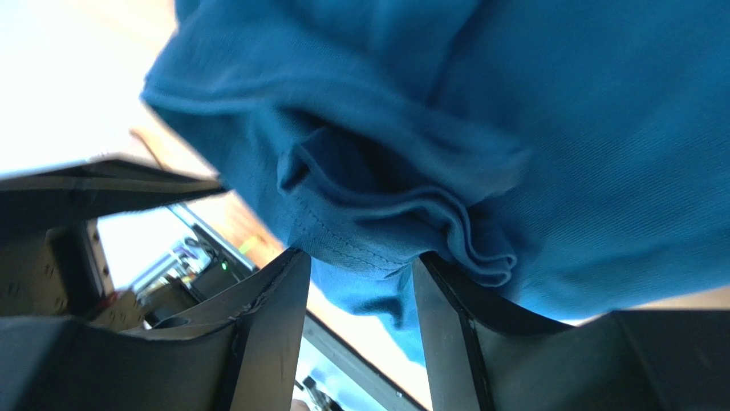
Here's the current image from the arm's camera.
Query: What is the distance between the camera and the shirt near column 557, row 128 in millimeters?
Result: 98 mm.
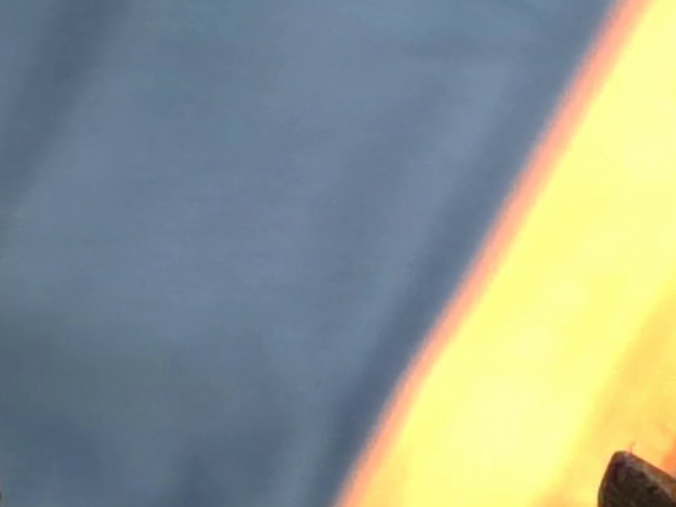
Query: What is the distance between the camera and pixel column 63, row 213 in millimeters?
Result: 233 mm.
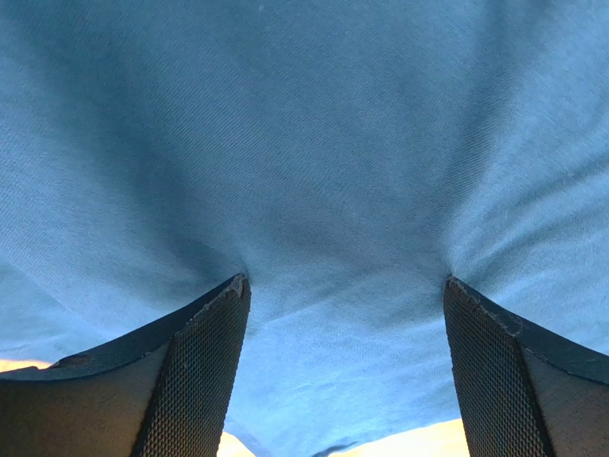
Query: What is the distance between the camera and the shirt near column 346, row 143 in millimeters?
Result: 111 mm.
